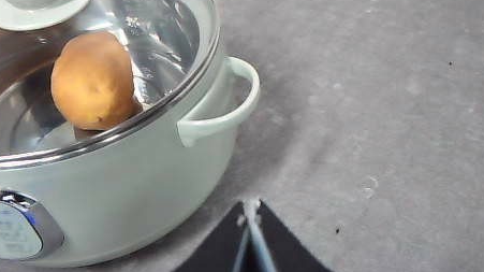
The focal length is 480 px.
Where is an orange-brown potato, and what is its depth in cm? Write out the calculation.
Location: (92, 79)
Opposite edges: (52, 87), (132, 76)
Apparent span = sqrt((132 - 52)^2 + (87 - 76)^2) = 81 px
Actual span ≈ 6.1 cm
Depth = focal length * actual span / apparent span = 480 * 6.1 / 81 = 36.1 cm
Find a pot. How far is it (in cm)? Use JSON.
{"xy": [11, 183], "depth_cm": 27.9}
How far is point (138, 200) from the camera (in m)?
0.323
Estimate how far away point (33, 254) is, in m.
0.315
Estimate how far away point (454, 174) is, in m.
0.410
